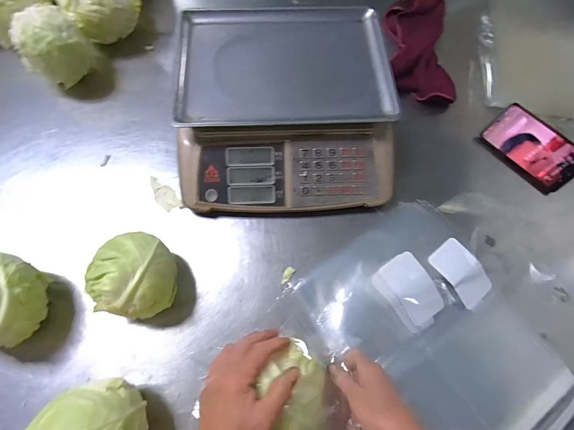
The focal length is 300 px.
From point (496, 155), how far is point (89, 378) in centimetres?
73.8

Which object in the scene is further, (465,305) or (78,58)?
(78,58)

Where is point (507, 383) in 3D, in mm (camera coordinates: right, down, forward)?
(309, 236, 428)

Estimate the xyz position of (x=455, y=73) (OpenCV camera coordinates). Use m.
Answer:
(0.375, -0.314, 0.685)

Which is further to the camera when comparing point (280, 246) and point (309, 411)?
point (280, 246)

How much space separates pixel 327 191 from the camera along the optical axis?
1.569 feet

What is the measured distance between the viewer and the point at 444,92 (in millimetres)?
577

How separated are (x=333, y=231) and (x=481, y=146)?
337 millimetres

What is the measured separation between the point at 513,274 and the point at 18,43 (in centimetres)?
83.7

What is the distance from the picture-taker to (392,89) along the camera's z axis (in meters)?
0.458

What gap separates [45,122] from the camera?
520mm

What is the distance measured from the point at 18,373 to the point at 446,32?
1.006 m

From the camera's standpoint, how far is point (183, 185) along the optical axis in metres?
0.464

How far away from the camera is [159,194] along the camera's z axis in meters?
0.493

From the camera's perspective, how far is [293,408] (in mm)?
311

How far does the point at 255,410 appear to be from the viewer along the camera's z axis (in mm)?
277

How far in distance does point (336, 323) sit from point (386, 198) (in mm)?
211

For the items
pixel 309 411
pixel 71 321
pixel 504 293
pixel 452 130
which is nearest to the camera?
pixel 309 411

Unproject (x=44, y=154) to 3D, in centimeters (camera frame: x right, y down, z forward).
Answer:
(-40.1, -10.0, 49.6)

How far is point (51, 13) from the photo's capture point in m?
0.466

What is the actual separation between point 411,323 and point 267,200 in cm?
27.7

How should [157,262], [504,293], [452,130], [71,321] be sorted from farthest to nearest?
[452,130]
[504,293]
[71,321]
[157,262]

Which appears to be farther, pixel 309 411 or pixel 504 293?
pixel 504 293
